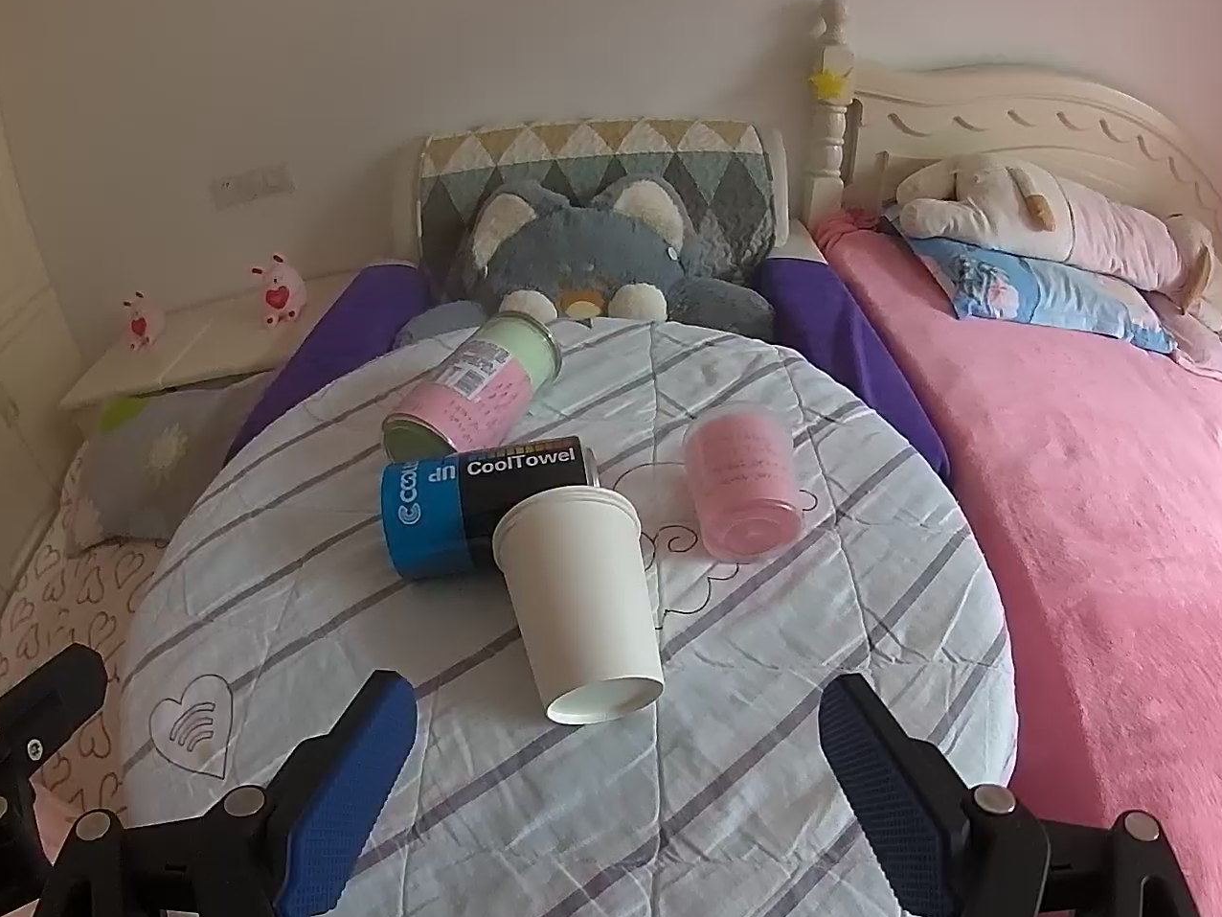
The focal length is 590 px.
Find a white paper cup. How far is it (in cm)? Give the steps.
Pixel: (569, 545)
Opposite edges: (550, 489), (624, 714)
Apparent size = sqrt((624 - 550)^2 + (714 - 489)^2) = 237 px
Physical size: about 10.9 cm
Distance = focal length * physical size / apparent size = 590 * 10.9 / 237 = 27.1 cm
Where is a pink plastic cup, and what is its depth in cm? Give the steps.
Pixel: (739, 454)
Opposite edges: (729, 405), (757, 558)
Apparent size = sqrt((757 - 729)^2 + (558 - 405)^2) = 156 px
Physical size: about 8.6 cm
Distance = focal length * physical size / apparent size = 590 * 8.6 / 156 = 32.5 cm
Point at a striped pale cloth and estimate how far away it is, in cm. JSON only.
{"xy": [644, 905], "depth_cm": 20.4}
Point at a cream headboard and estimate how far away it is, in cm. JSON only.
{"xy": [877, 126], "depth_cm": 93.2}
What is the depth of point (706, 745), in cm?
25.2
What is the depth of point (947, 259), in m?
0.867
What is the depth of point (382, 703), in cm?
10.1
